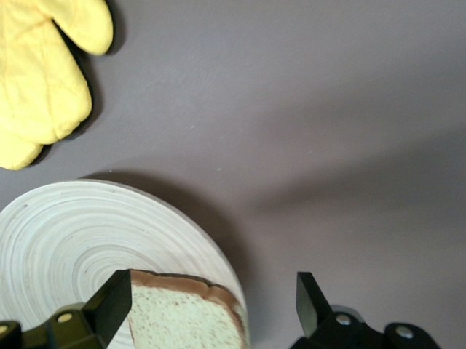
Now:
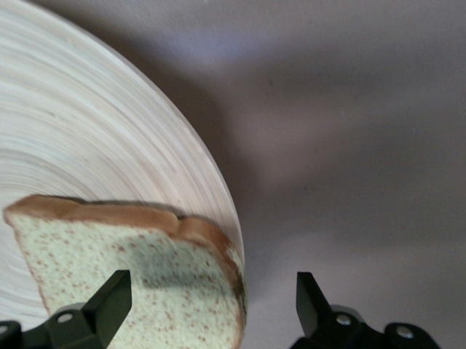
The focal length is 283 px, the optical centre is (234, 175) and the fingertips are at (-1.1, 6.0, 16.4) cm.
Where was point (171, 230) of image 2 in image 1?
[203, 294]
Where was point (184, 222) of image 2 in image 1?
[210, 289]
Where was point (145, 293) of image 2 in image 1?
[190, 330]
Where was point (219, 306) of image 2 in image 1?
[231, 340]
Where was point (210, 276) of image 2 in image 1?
[224, 321]
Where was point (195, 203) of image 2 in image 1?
[217, 278]
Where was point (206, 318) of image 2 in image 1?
[224, 347]
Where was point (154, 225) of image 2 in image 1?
[194, 291]
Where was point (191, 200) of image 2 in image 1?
[214, 276]
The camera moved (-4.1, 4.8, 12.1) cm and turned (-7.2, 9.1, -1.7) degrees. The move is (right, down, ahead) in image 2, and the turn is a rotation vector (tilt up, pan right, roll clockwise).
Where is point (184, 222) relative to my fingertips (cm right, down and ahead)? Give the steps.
Match in image 1: (210, 289)
Lens distortion: small
With the camera's turn undone = (210, 289) rotated by (7.2, -9.1, 1.7) degrees = (163, 250)
Shift in y = 250 - 222 = 28 px
Pixels from centre = 250 - 175 = 75 px
Depth = (focal length · move down - pixels from centre · move ahead) / shift = (283 · 4.8 - 75 · 12.1) / 28 = (1358.4 - 907.5) / 28 = 450.9 / 28 = 16.1 cm
Right of the camera = (x - centre x) · depth / focal length = (184 - 234) · 16.1 / 283 = -2.8 cm
Down from the camera = (y - centre y) · depth / focal length = (222 - 175) · 16.1 / 283 = 2.7 cm
From the fingertips = (right, down, depth) - fingertips = (-2.8, 2.7, 16.1) - (-1.1, 6.0, 16.4) = (-1.7, -3.3, -0.3) cm
Would closing now pinch that exact spot? no
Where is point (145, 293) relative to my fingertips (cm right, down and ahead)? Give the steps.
Match in image 1: (190, 330)
Lens distortion: small
With the camera's turn undone = (190, 330) rotated by (7.2, -9.1, 1.7) degrees = (142, 289)
Shift in y = 289 - 293 = -4 px, too small to triangulate
Depth by eye ≈ 16.3 cm
Right of the camera = (x - centre x) · depth / focal length = (145 - 234) · 16.3 / 283 = -5.1 cm
Down from the camera = (y - centre y) · depth / focal length = (293 - 175) · 16.3 / 283 = 6.8 cm
From the fingertips = (right, down, depth) - fingertips = (-5.1, 6.8, 16.3) - (-1.1, 6.0, 16.4) = (-4.0, 0.8, -0.1) cm
Would closing now pinch that exact spot? maybe
